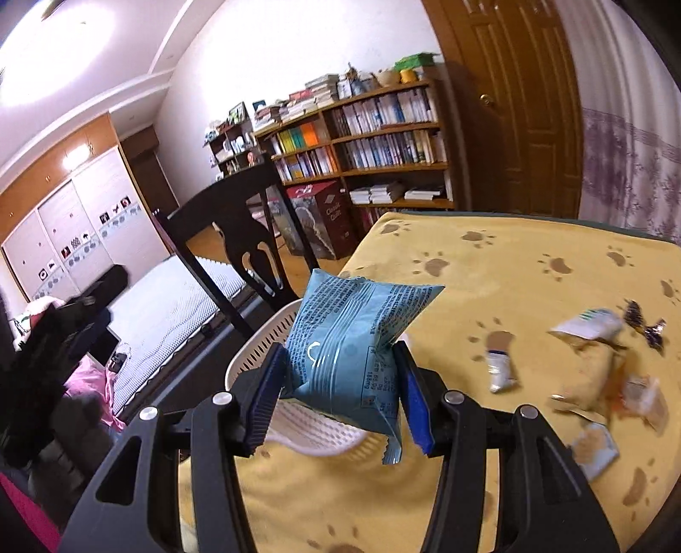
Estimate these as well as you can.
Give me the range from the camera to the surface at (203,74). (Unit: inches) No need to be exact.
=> 84 in.
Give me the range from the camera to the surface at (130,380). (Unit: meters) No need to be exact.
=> 0.94 m.
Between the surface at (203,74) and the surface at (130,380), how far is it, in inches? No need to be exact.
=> 130 in.
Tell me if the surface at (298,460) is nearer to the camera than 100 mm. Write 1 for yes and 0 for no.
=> 0
